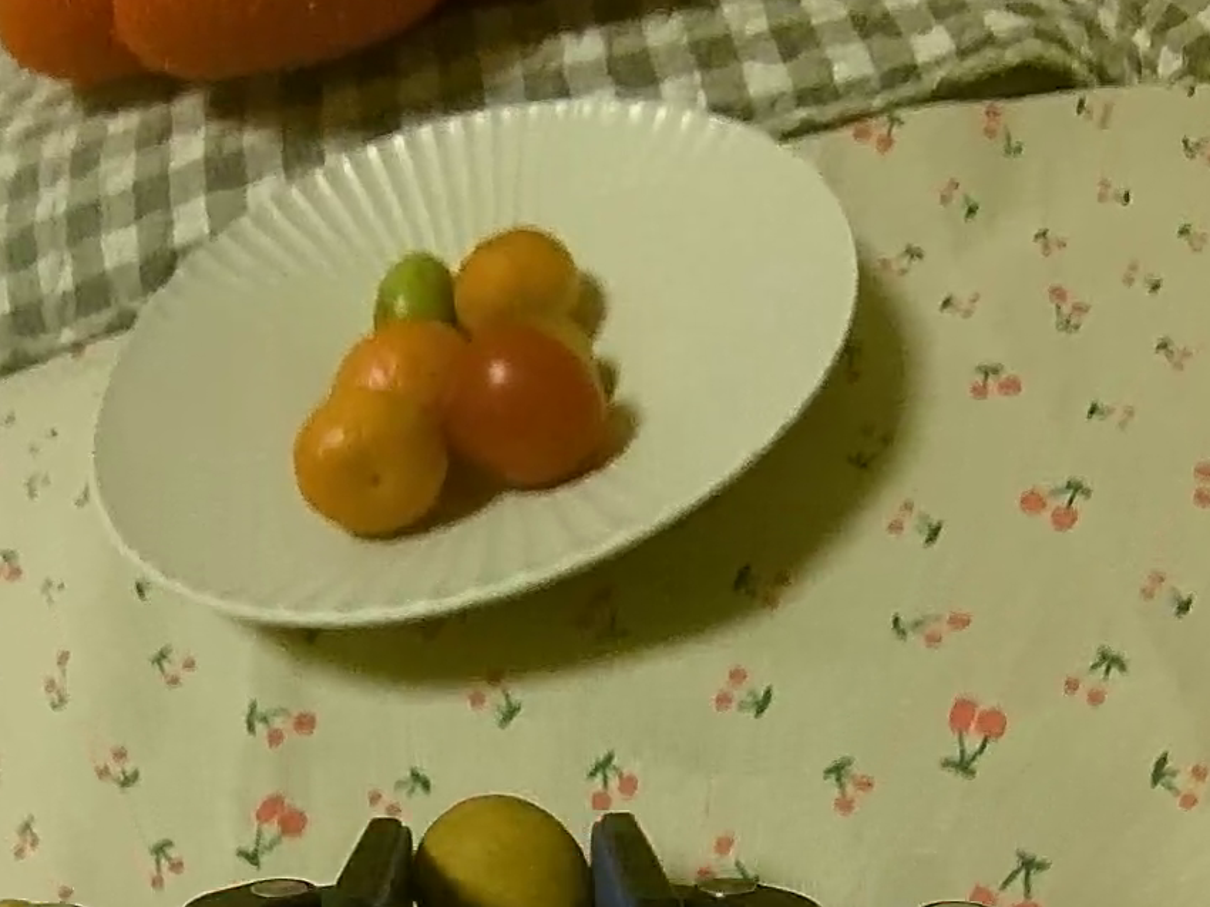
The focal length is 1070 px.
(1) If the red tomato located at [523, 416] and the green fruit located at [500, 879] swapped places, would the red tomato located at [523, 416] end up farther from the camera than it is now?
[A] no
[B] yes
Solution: [A]
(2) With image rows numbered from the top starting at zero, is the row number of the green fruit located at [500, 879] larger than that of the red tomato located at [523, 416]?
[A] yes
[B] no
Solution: [A]
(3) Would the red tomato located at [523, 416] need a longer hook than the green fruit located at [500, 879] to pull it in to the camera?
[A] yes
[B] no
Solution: [A]
